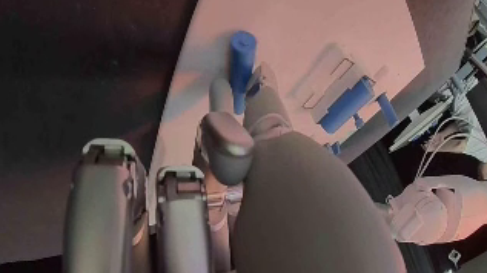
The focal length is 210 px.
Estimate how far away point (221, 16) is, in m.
0.10
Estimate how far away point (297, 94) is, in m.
0.18
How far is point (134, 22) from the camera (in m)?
0.08
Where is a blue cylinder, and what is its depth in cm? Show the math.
Position in the image: (352, 100)
Endpoints: (322, 127), (370, 84)
Size in pixels = sqrt((370 - 322)**2 + (127 - 84)**2) = 64 px
Physical size ~ 6.0 cm
Depth = focal length * physical size / size in pixels = 210 * 6.0 / 64 = 19.7 cm
